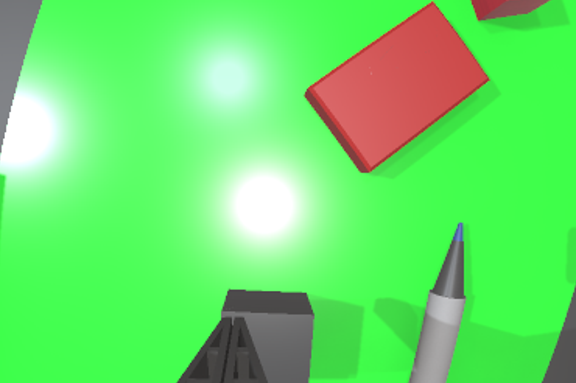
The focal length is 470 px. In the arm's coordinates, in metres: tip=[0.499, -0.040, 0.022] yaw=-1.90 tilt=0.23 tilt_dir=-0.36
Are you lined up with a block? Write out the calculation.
Block: pixel (396, 87)
Where the gripper would land: (245, 269)
Error right in the picture ≈ 0.064 m
Error up in the picture ≈ 0.077 m
Picture right, in the arm's axes = (cos(yaw), sin(yaw)) = (cos(-1.90), sin(-1.90)) = (-0.323, -0.946)
Picture up, in the arm's axes = (-sin(yaw), cos(yaw)) = (0.946, -0.323)
Move = error right × picture right + error up × picture up = 0.064 × (-0.323, -0.946) + 0.077 × (0.946, -0.323) = (0.052, -0.085) m
Goal = tip + move = (0.499, -0.040) + (0.052, -0.085) = (0.551, -0.125) m
Length of the move = √(0.052² + (-0.085)²) = 0.100 m
Lined up (within 0.02 m)? 0.100 ≥ 0.02, so no
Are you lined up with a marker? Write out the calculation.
Marker: pixel (432, 358)
Where the gripper would land: (245, 269)
Error right in the picture ≈ 0.083 m
Error up in the picture ≈ -0.040 m
Picture right, in the arm's axes = (cos(yaw), sin(yaw)) = (cos(-1.90), sin(-1.90)) = (-0.323, -0.946)
Picture up, in the arm's axes = (-sin(yaw), cos(yaw)) = (0.946, -0.323)
Move = error right × picture right + error up × picture up = 0.083 × (-0.323, -0.946) + (-0.040) × (0.946, -0.323) = (-0.065, -0.066) m
Goal = tip + move = (0.499, -0.040) + (-0.065, -0.066) = (0.434, -0.106) m
Length of the move = √((-0.065)² + (-0.066)²) = 0.093 m
Lined up (within 0.02 m)? 0.093 ≥ 0.02, so no
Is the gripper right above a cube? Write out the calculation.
Cube: pixel (277, 335)
Where the gripper would land: (245, 269)
Error right in the picture ≈ 0.014 m
Error up in the picture ≈ -0.019 m
Picture right, in the arm's axes = (cos(yaw), sin(yaw)) = (cos(-1.90), sin(-1.90)) = (-0.323, -0.946)
Picture up, in the arm's axes = (-sin(yaw), cos(yaw)) = (0.946, -0.323)
Move = error right × picture right + error up × picture up = 0.014 × (-0.323, -0.946) + (-0.019) × (0.946, -0.323) = (-0.022, -0.007) m
Goal = tip + move = (0.499, -0.040) + (-0.022, -0.007) = (0.477, -0.047) m
Length of the move = √((-0.022)² + (-0.007)²) = 0.023 m
Lined up (within 0.02 m)? 0.023 ≥ 0.02, so no
